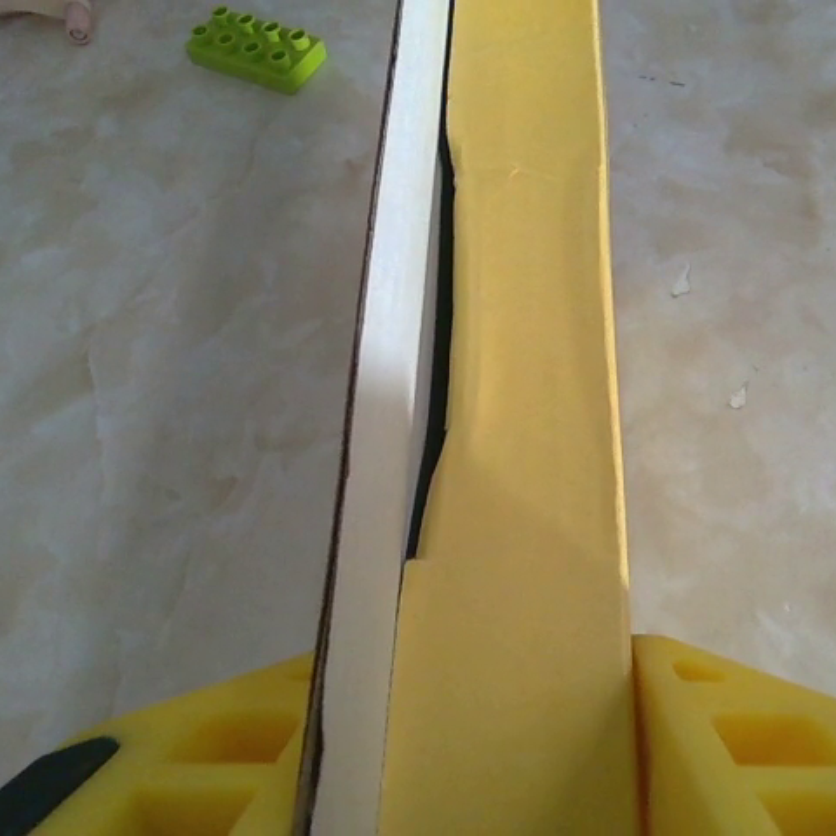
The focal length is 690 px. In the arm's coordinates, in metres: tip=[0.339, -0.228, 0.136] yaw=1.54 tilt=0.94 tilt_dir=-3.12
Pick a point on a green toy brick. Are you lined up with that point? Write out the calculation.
Green toy brick: pixel (246, 47)
Going straight down, the gripper lands at: (506, 673)
Offset right in the image ~ -0.133 m
Offset up in the image ~ 0.298 m
Image right, in the arm's axes = (cos(yaw), sin(yaw)) = (cos(1.54), sin(1.54)) = (0.031, 1.000)
Image up, in the arm's axes = (-sin(yaw), cos(yaw)) = (-1.000, 0.031)
Move = offset right * image right + offset up * image up = -0.133 * (0.031, 1.000) + 0.298 * (-1.000, 0.031) = (-0.302, -0.124) m
New position = tip + move = (0.339, -0.228) + (-0.302, -0.124) = (0.037, -0.352) m
Distance to move = sqrt((-0.302)**2 + (-0.124)**2) = 0.326 m
Lined up (within 0.02 m)? 0.326 >= 0.02, so no
